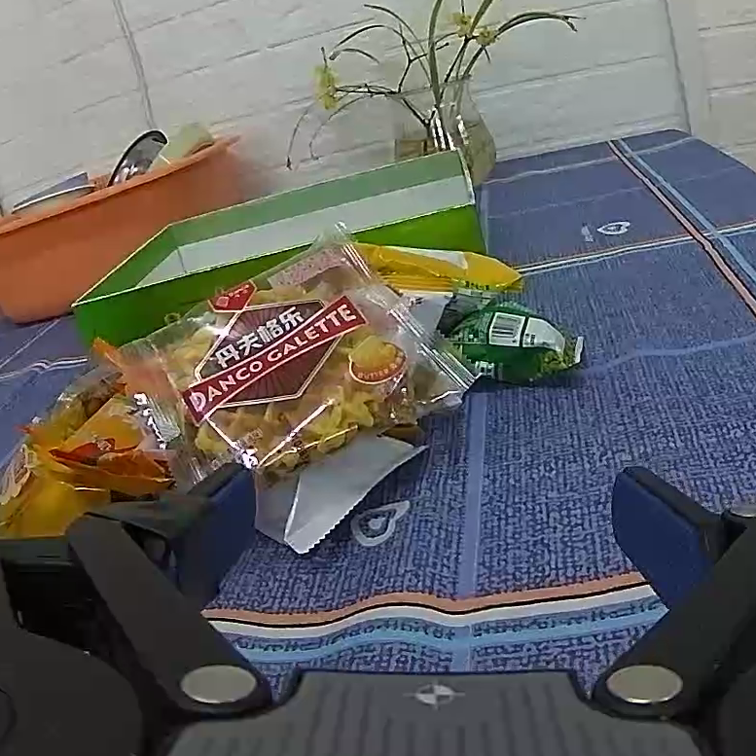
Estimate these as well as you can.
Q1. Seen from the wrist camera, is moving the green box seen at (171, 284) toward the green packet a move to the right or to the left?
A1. Right.

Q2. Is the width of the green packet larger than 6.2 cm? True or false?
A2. False.

